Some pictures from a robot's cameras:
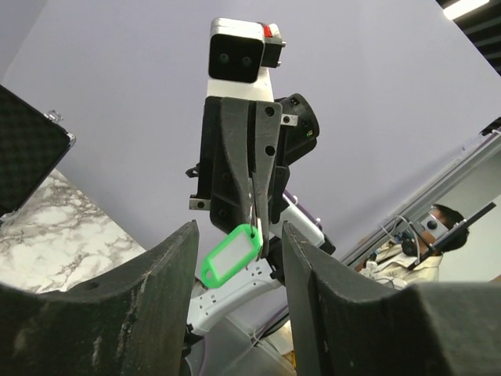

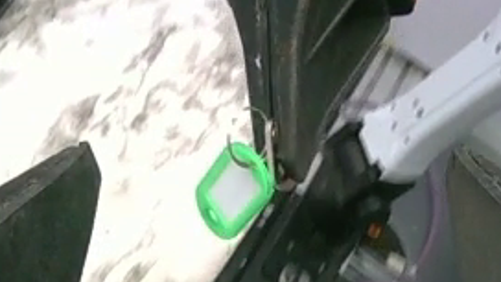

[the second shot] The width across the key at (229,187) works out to 22 millimeters.
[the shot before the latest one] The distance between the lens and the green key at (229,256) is 180 millimeters.
